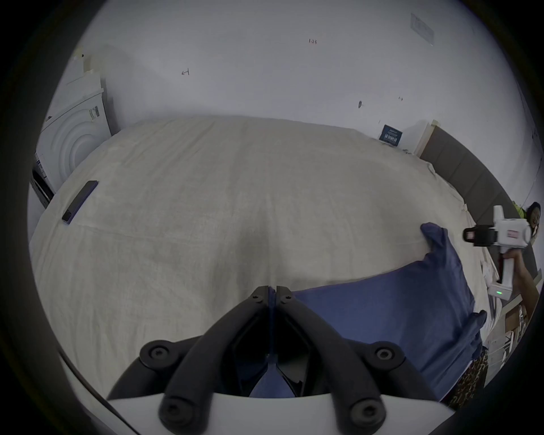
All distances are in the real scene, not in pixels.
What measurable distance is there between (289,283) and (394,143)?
1.212m

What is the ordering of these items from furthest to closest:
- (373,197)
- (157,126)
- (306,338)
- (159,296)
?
1. (157,126)
2. (373,197)
3. (159,296)
4. (306,338)

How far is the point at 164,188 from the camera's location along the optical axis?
0.290 metres

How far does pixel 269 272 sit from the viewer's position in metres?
0.214

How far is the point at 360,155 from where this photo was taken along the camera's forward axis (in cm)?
52.5

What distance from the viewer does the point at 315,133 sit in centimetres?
62.1

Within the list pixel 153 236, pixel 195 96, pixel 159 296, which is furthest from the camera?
pixel 195 96

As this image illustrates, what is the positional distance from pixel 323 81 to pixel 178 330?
1.051 metres

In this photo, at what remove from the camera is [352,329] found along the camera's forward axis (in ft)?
0.526

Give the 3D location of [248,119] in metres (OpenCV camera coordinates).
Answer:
(-0.114, -0.460, 0.656)

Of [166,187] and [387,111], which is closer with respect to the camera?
[166,187]

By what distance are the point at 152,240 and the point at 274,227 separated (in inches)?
8.09

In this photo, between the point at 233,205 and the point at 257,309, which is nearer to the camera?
the point at 257,309

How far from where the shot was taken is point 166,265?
0.194 m

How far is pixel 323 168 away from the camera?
0.410m

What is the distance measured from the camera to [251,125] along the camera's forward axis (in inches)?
23.14

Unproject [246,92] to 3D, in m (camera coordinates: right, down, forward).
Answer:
(-0.140, -0.664, 0.674)

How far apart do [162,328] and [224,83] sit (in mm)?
986

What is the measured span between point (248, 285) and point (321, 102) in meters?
0.934

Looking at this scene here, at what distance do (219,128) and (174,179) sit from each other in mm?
346

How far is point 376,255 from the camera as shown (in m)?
0.250

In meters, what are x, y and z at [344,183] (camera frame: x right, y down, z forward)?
(0.185, -0.089, 0.378)

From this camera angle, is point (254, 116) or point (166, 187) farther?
point (254, 116)
